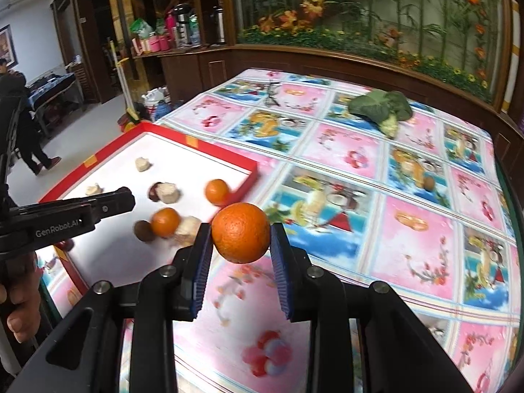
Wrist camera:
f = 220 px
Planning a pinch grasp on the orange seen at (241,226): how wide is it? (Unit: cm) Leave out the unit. 3.0
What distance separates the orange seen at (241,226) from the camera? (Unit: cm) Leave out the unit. 10.7
